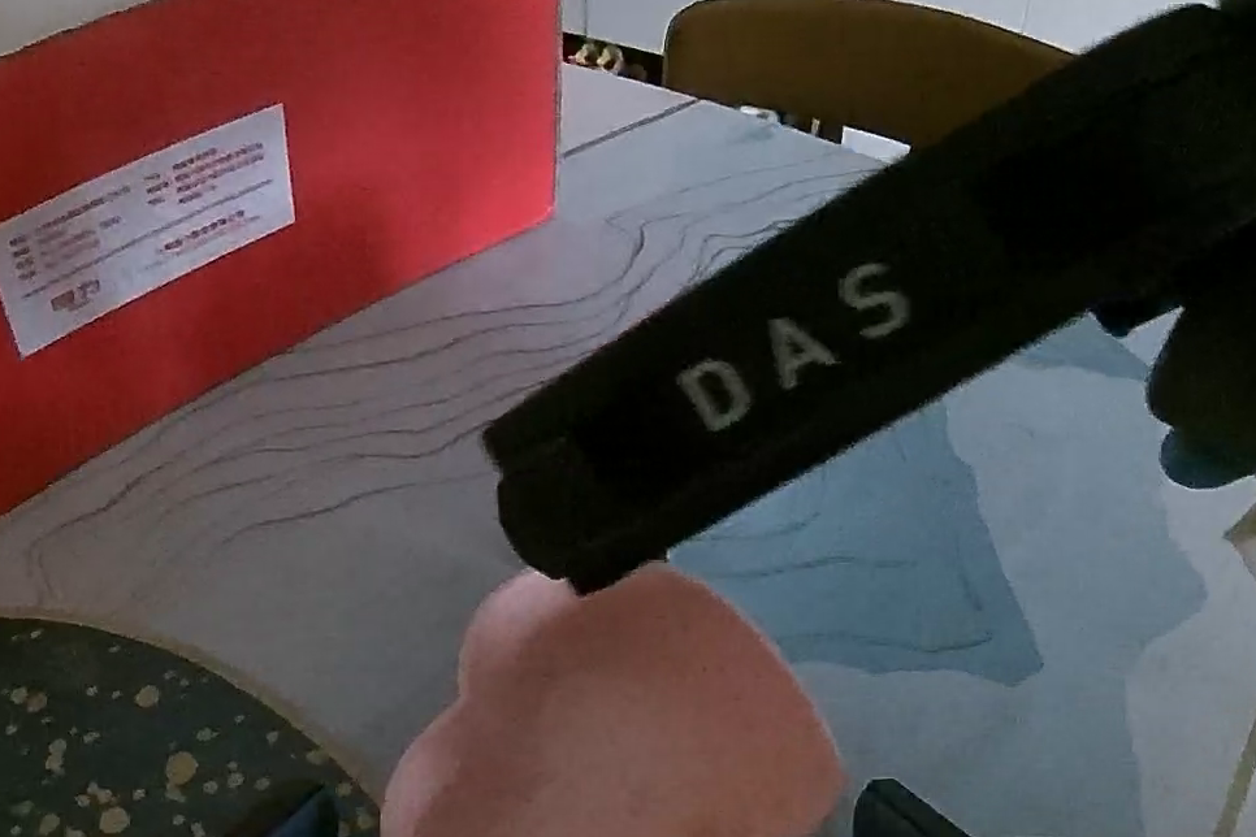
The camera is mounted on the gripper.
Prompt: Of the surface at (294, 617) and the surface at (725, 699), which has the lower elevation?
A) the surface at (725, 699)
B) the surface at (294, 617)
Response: B) the surface at (294, 617)

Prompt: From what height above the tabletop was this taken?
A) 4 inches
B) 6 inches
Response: B) 6 inches

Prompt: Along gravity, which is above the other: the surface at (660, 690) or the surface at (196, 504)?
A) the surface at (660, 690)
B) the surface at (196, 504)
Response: A) the surface at (660, 690)

